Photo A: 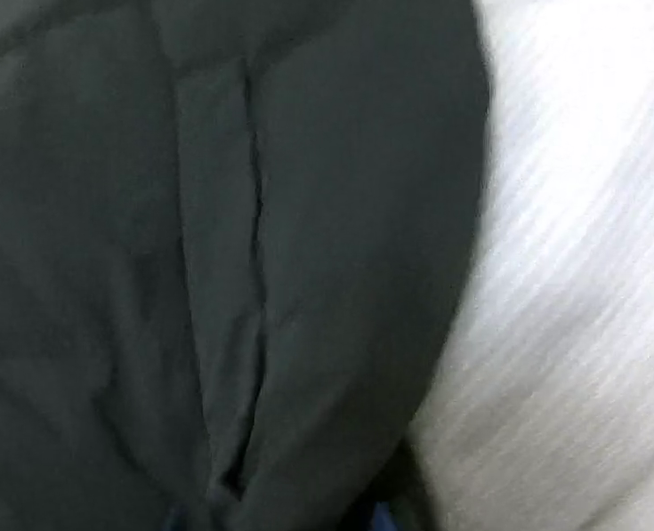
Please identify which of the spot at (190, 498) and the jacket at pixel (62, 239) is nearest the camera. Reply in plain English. That would be the spot at (190, 498).
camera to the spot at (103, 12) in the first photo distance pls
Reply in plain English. Roughly 20.0 cm.
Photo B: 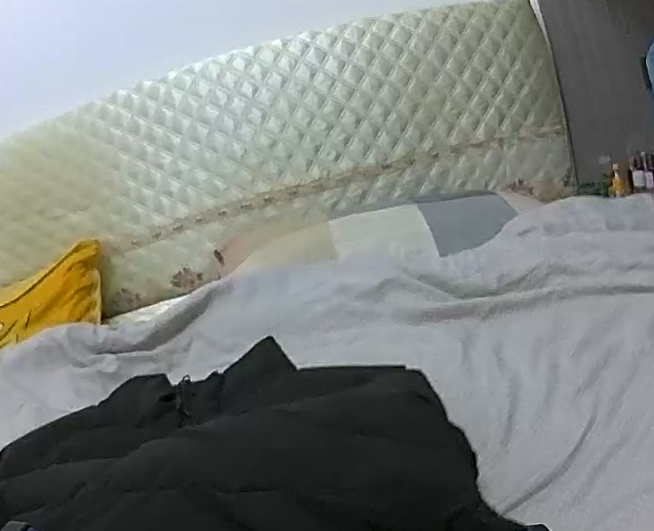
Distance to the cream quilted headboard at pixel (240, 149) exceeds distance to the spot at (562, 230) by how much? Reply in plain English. 42.0 cm farther.
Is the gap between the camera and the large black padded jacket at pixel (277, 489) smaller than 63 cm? yes
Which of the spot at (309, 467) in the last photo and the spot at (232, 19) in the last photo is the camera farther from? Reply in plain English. I'd go with the spot at (232, 19) in the last photo.
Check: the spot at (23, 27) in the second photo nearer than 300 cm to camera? yes
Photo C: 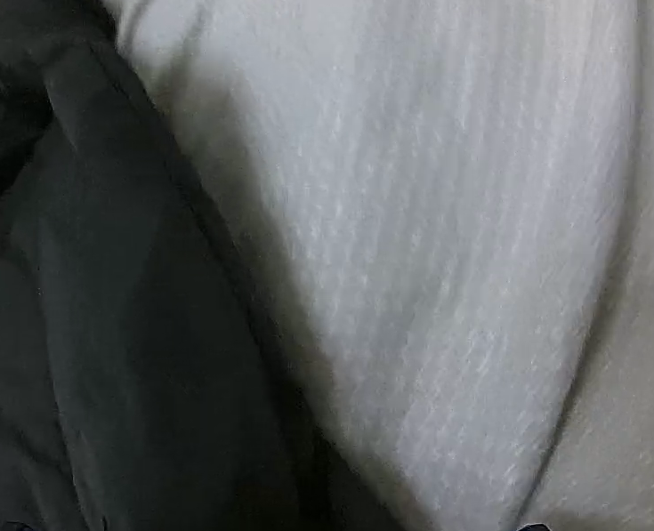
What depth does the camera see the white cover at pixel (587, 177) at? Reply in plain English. Estimated at 13.5 cm.
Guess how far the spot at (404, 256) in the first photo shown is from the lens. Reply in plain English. 15.0 cm, roughly.
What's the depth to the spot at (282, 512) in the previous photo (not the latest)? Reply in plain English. 28.1 cm from the camera.
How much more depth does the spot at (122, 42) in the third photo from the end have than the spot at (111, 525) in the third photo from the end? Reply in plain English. Depth difference is 6.6 cm.
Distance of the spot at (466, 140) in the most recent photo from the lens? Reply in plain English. About 15.0 cm from the camera.
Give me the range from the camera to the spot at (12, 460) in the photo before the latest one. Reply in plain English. Depth: 47.4 cm.
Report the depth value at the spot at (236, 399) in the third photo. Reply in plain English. 13.5 cm from the camera.
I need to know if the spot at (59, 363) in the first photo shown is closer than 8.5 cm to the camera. no
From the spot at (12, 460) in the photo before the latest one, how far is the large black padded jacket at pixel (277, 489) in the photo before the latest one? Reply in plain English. I get 35.3 cm.
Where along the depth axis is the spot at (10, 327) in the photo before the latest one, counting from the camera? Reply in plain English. 106.0 cm, roughly.
